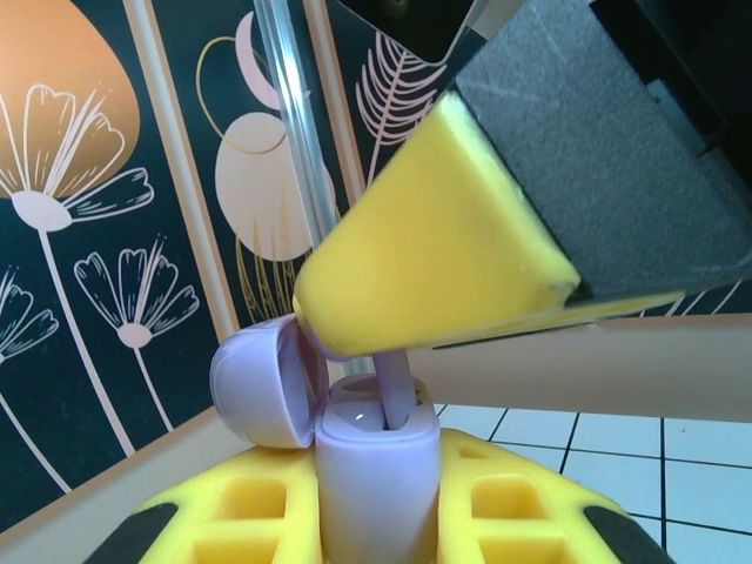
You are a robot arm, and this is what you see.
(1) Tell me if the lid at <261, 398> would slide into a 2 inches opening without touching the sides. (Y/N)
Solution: Y
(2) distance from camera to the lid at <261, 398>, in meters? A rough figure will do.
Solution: 0.07 meters
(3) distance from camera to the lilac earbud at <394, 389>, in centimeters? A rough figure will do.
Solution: 7 centimeters
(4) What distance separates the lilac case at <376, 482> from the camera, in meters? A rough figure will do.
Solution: 0.07 meters
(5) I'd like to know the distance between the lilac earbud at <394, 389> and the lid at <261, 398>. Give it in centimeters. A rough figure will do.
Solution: 2 centimeters
